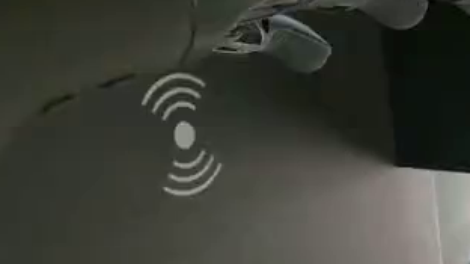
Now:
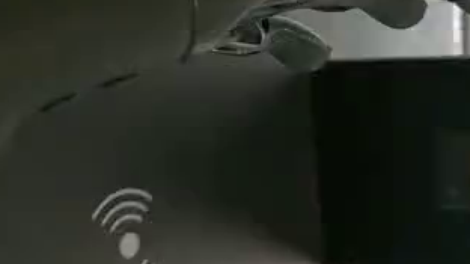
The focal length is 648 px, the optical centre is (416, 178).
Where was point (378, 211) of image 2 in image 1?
[452, 103]
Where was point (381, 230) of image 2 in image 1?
[456, 123]
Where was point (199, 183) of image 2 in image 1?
[256, 71]
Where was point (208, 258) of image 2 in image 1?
[271, 154]
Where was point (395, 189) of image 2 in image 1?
out of view
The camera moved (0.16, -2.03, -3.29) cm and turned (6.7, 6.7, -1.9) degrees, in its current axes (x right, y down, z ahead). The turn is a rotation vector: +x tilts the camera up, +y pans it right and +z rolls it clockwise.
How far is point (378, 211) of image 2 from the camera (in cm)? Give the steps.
Same point in image 1: (452, 103)
Lens distortion: small
Without the rotation = (452, 103) rotated by (-6.7, -6.7, 1.9) degrees = (377, 179)
Parallax in y = 179 - 211 = -32 px
Pixels from centre = 179 - 178 = 1 px
Depth = (focal length · move down - pixels from centre · move ahead) / parallax = (648 · (-2.03) - 1 · (-3.29)) / (-32) = (-1315.44 - (-3.29)) / (-32) = -1312.15 / (-32) = 41.0 cm
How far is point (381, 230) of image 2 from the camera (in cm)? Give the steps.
Same point in image 1: (456, 123)
Lens distortion: small
Without the rotation = (456, 123) rotated by (-6.7, -6.7, 1.9) degrees = (381, 199)
Parallax in y = 199 - 230 = -31 px
Pixels from centre = 199 - 178 = 21 px
Depth = (focal length · move down - pixels from centre · move ahead) / parallax = (648 · (-2.03) - 21 · (-3.29)) / (-31) = (-1315.44 - (-69.09)) / (-31) = -1246.35 / (-31) = 40.2 cm
